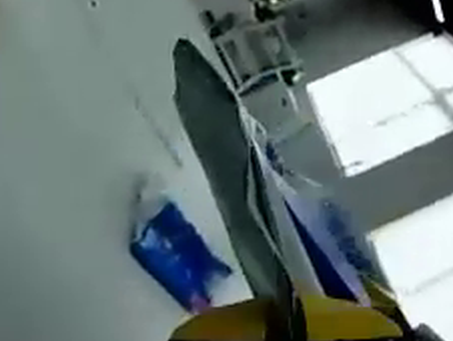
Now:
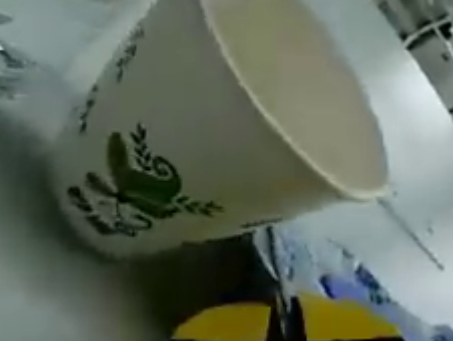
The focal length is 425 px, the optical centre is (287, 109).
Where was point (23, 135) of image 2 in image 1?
out of view
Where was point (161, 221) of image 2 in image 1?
out of view
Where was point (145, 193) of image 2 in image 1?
out of view
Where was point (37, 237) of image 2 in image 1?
out of view
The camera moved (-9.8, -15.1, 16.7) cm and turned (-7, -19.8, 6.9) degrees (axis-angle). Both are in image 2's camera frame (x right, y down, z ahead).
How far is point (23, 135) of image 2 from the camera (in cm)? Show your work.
Same point in image 1: out of view, so can't triangulate
Depth ≈ 11.3 cm
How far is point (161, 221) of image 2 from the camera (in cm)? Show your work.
Same point in image 1: out of view, so can't triangulate
Depth ≈ 9.4 cm
